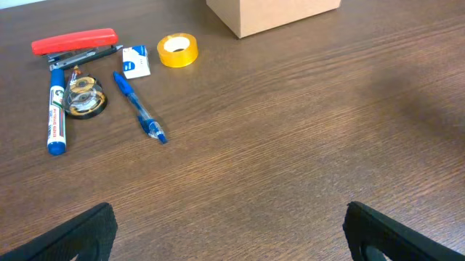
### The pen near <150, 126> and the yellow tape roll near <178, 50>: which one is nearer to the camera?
The pen

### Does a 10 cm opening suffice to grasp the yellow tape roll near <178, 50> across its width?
Yes

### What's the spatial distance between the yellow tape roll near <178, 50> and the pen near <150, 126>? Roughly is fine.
12 cm

